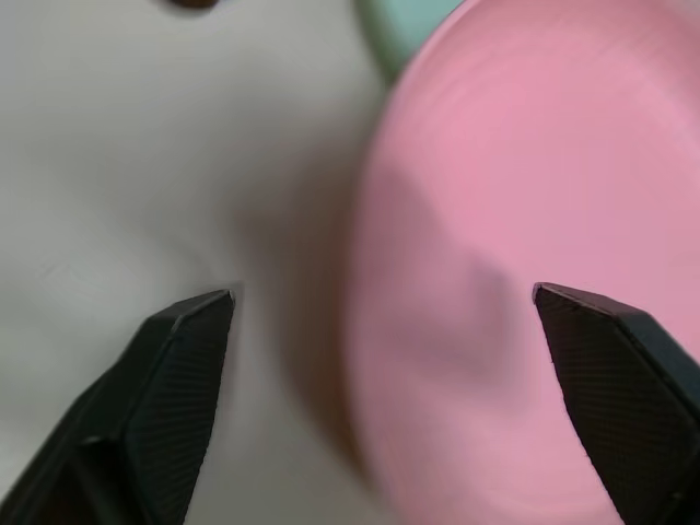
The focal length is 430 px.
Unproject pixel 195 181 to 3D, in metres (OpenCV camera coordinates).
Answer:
(-0.040, -0.022, 0.113)

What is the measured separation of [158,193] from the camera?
110 mm

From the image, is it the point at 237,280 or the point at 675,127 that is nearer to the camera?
the point at 237,280

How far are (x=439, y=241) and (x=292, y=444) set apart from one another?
0.063 metres

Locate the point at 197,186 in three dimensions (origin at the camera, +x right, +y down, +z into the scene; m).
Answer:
(-0.039, -0.020, 0.113)

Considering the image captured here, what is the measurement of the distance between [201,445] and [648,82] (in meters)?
0.192

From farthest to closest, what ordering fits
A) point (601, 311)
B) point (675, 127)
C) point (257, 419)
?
point (675, 127)
point (257, 419)
point (601, 311)

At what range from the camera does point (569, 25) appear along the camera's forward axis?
139mm

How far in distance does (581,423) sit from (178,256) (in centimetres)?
9.7

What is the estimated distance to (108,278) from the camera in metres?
0.102

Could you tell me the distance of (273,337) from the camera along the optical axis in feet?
0.368

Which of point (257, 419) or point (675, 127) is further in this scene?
point (675, 127)

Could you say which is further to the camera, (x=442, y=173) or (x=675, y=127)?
(x=675, y=127)

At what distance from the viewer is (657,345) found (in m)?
0.067

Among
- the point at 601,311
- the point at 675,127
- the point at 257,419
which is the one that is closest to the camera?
the point at 601,311

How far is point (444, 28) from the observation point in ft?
0.364

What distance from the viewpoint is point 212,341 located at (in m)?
0.086

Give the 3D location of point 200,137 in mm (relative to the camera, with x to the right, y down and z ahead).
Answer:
(-39, -34, 115)

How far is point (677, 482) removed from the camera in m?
0.060

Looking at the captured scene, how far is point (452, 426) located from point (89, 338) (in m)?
0.089

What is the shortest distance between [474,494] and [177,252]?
3.79 inches

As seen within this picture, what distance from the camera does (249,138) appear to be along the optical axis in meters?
0.118

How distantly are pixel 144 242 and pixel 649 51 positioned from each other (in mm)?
183
